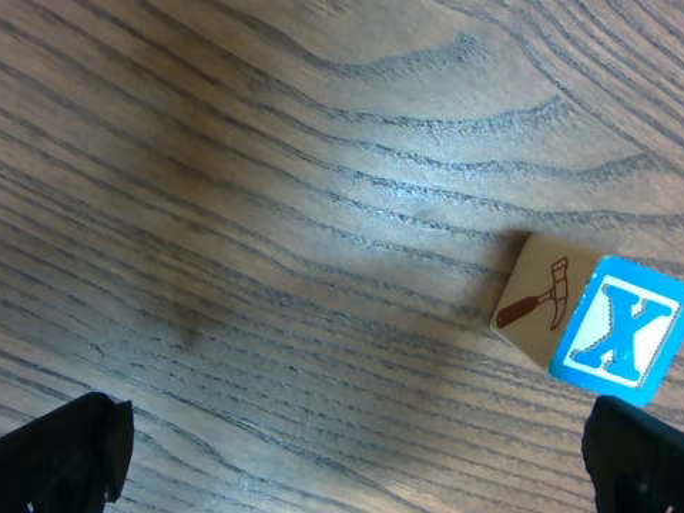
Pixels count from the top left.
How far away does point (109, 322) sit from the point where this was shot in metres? 0.121 meters
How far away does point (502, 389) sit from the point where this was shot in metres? 0.141 meters
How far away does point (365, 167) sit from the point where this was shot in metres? 0.122 meters
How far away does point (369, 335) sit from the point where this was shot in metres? 0.132 meters
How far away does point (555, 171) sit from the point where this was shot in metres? 0.129 meters
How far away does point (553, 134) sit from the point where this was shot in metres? 0.127 meters
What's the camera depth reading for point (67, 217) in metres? 0.115 meters
